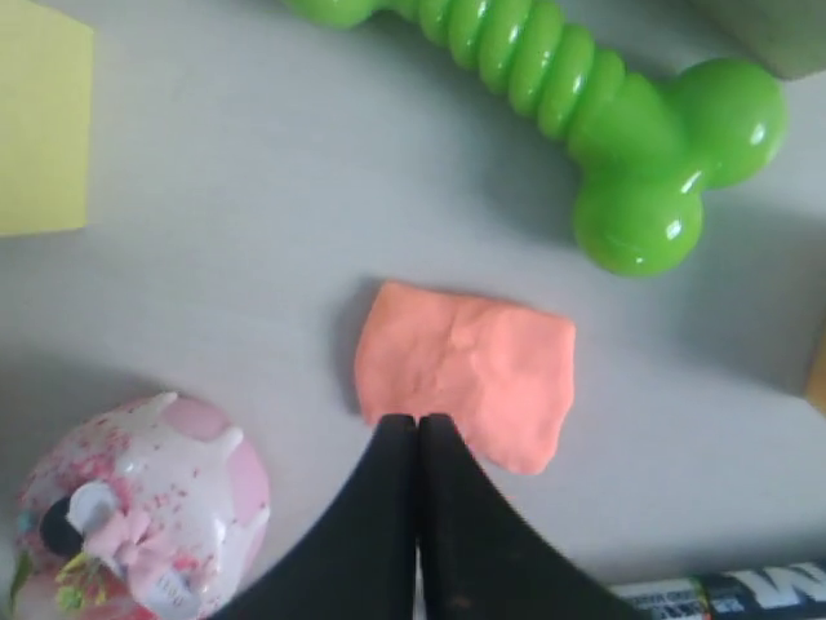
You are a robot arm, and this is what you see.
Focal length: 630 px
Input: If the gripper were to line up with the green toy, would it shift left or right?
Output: Right
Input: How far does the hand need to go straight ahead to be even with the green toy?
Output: About 54 mm
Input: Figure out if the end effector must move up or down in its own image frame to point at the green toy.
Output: Up
